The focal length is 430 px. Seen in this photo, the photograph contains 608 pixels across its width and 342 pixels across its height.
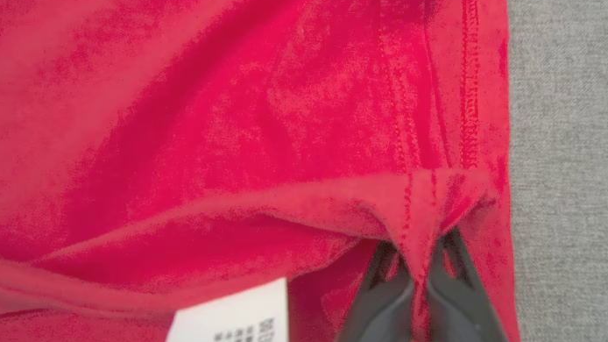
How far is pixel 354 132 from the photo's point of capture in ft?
0.51

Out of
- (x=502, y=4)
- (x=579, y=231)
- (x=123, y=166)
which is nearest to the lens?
(x=579, y=231)

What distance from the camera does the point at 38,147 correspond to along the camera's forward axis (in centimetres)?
19.0

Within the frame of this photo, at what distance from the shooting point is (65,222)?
0.18 metres

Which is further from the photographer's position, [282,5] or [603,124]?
[282,5]

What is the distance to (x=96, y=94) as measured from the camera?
19.0cm

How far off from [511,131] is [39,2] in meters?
0.20

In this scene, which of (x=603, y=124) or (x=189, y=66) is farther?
(x=189, y=66)

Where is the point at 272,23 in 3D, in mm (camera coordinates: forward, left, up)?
(181, 11, 58)

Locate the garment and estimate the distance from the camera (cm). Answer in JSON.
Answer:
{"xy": [151, 93], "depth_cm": 17.8}

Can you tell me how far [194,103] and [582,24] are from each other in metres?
0.15

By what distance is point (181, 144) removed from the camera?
0.18m

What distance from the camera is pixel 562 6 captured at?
0.15 m

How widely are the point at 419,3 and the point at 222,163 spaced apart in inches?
3.72

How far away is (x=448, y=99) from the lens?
0.15 meters

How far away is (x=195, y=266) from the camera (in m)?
0.16

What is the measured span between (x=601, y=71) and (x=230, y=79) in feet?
0.46

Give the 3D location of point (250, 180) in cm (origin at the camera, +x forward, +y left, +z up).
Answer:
(16.3, 1.8, -0.4)
